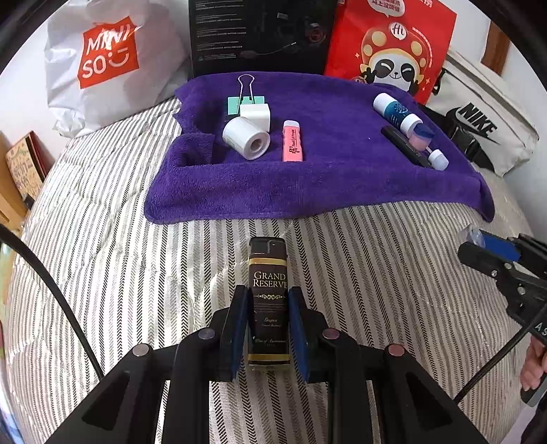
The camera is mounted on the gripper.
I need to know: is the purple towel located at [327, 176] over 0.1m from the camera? Yes
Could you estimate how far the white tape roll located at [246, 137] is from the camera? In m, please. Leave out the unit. 0.164
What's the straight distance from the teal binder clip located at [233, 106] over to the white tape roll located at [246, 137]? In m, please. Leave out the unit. 0.085
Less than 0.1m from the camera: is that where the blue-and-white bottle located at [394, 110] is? No
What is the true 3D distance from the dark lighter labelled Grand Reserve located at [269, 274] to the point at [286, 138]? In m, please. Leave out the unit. 0.125
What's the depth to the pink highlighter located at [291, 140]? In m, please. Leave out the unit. 0.184
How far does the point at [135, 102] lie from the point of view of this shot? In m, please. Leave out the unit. 0.225
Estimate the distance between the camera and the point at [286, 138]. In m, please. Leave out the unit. 0.187
